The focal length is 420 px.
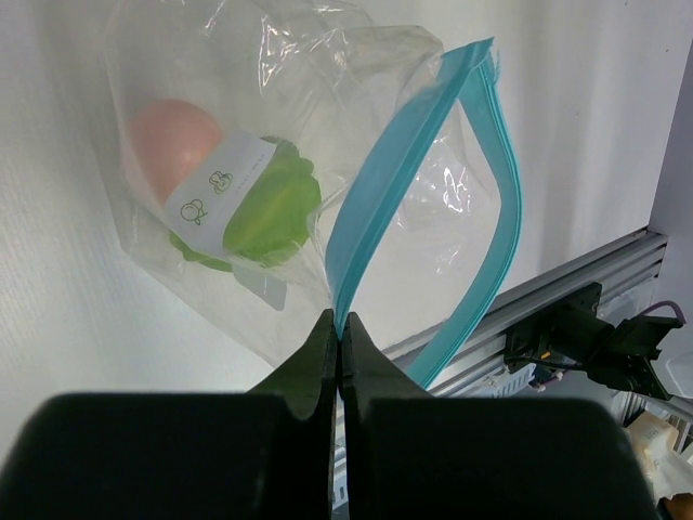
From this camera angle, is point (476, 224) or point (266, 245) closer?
point (266, 245)

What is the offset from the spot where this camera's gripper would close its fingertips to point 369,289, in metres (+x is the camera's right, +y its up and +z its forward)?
(0.021, -0.003, 0.224)

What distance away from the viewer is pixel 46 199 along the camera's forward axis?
0.223 metres

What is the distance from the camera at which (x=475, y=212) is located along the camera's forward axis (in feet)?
1.362

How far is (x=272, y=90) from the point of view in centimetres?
26.7

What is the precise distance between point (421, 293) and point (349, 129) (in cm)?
18.0

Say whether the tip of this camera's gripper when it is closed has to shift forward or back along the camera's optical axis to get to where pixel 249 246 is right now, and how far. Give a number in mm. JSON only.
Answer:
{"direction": "forward", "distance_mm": 60}

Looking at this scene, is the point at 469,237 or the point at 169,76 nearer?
the point at 169,76

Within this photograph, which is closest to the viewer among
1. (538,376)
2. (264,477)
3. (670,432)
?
(264,477)

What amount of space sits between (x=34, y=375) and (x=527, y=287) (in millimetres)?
487

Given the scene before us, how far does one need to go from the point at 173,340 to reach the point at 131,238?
7.7 cm

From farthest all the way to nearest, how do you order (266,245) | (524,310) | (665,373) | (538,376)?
(538,376) → (524,310) → (665,373) → (266,245)

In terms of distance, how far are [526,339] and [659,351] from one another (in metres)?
0.138

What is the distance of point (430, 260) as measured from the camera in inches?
15.84

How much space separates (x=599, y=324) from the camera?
1.714 ft

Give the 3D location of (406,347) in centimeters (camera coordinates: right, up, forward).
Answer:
(5.9, -8.4, 42.4)

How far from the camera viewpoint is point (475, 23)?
1.121ft

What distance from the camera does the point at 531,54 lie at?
388 mm

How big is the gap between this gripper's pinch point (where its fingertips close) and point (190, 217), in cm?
9.8

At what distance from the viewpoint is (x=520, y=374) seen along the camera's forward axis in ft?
1.869

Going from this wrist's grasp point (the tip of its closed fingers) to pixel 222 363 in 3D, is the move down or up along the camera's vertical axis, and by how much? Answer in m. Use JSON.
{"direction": "down", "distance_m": 0.055}

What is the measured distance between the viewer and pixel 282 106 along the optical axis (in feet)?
0.898

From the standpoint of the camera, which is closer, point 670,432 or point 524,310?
point 524,310

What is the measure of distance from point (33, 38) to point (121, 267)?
0.405 ft

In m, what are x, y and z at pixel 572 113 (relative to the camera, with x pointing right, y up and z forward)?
(0.242, 0.162, 0.451)

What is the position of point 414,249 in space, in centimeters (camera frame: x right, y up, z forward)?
(6.0, 1.3, 38.6)

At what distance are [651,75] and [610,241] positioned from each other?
0.216 meters
